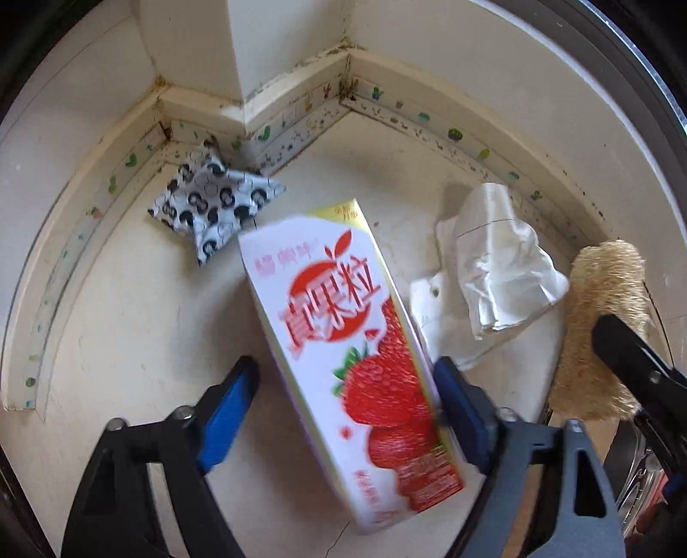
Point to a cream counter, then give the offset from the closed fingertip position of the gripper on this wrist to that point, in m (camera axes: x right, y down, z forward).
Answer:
(129, 344), offset (-0.103, -0.009, -0.034)

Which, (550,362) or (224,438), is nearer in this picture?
(224,438)

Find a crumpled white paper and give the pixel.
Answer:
[494, 275]

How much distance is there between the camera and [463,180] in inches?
5.10

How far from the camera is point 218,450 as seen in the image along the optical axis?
0.065 meters

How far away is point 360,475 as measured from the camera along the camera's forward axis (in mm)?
70

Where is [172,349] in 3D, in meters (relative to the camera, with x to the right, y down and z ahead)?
(-0.076, 0.026, 0.100)

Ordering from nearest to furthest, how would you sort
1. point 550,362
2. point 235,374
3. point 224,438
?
point 224,438, point 235,374, point 550,362

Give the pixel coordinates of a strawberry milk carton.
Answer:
[348,356]

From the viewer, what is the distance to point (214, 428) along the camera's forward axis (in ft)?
0.220

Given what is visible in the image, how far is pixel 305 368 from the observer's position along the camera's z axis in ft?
0.245

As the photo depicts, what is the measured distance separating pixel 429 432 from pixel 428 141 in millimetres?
149

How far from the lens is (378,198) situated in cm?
12.3

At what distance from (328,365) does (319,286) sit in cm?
2.4

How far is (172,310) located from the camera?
0.103 metres

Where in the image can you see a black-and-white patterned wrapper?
(215, 206)

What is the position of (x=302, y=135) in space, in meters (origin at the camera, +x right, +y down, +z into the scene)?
(-0.021, -0.083, 0.123)

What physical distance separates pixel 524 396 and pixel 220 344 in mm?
155

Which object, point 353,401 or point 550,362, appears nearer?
point 353,401

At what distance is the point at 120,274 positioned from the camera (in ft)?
0.334

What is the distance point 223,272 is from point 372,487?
0.343ft
